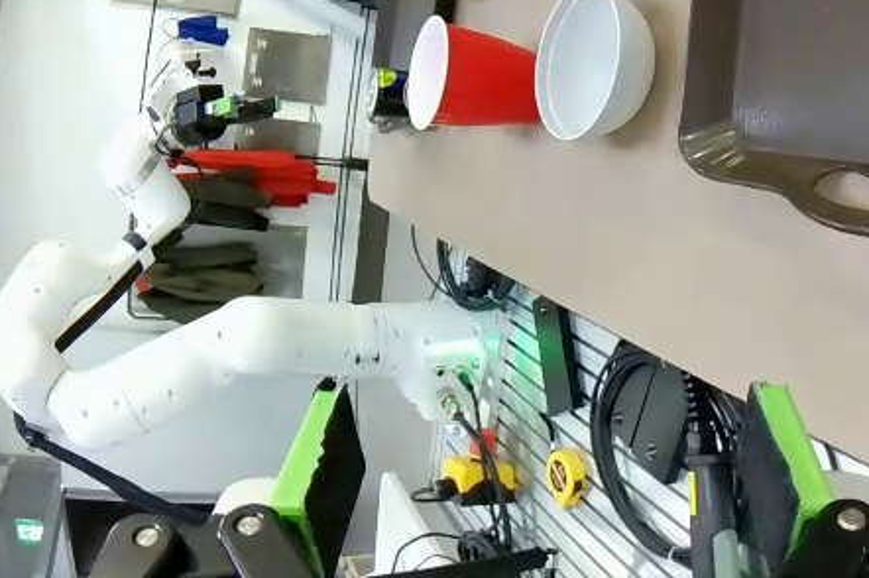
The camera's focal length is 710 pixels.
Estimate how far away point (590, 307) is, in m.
0.540
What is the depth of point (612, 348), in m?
0.757
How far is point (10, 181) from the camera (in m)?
3.440
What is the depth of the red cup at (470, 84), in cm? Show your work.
True span ≈ 8.0 cm
Edge pixels: (468, 28), (473, 124)
Span in pixels = √((473 - 468)² + (124 - 28)²) = 96 px
Distance from the camera = focal length × true span / span in pixels = 710 × 8.0 / 96 = 59.2 cm
